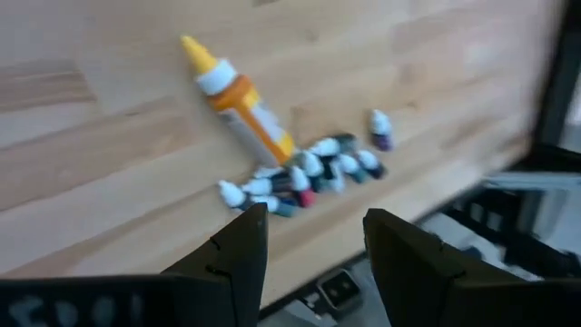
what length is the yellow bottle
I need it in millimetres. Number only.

118

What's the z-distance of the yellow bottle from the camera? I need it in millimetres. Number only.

213

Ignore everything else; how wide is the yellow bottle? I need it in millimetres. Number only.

34

